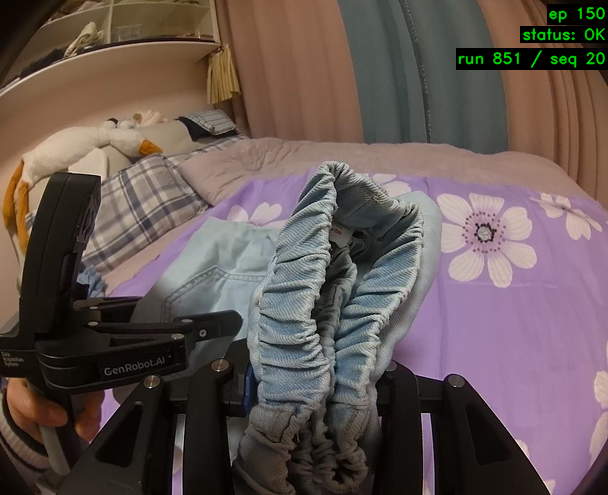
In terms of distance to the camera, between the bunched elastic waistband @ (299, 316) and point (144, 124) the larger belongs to point (144, 124).
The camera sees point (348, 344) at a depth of 8.3 centimeters.
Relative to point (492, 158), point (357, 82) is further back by 31.2 centimeters.
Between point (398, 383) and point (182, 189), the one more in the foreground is point (398, 383).
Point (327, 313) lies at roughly 9.0 centimeters from the camera.
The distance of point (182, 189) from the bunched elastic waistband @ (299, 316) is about 89.7 centimeters.
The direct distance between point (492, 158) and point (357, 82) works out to 78.2 centimeters.
